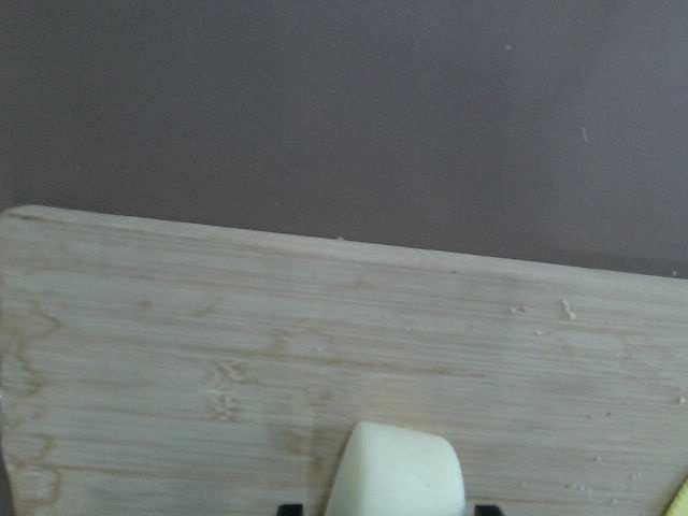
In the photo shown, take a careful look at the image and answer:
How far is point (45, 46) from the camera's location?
15.7 centimetres

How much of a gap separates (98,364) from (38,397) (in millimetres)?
23

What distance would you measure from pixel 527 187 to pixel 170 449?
0.504ft

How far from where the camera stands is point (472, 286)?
0.166 meters

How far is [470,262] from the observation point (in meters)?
0.166

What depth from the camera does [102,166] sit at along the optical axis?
0.540ft

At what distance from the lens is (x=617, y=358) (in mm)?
174

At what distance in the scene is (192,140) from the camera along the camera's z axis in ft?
0.543

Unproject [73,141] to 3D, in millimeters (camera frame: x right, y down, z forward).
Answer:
(-89, -38, 163)

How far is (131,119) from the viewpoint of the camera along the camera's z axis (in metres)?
0.163

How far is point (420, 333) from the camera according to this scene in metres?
0.167

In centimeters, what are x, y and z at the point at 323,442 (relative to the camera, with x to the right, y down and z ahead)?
(-0.8, 6.4, 17.2)

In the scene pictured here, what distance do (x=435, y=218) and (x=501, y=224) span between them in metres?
0.024

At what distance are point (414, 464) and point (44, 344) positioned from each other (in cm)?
12.3

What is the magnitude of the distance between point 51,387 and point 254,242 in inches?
3.22

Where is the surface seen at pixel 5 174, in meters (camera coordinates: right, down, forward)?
(-0.112, -0.027, 0.163)

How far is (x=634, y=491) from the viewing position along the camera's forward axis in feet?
0.608

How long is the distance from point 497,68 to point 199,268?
11.9 cm
